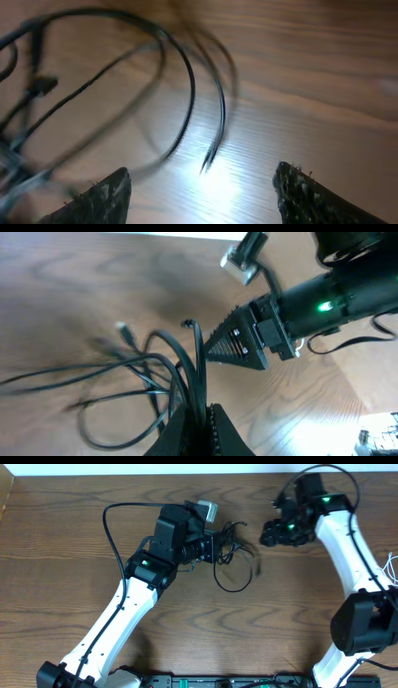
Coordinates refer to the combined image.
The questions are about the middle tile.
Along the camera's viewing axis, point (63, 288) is 349 mm out.
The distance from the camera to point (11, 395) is 258 mm.
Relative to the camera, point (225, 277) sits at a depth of 629 mm.
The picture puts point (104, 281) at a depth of 398 mm.
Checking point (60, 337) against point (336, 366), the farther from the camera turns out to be point (336, 366).
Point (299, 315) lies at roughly 191 mm from the camera.
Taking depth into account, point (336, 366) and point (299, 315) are 739 mm apart.
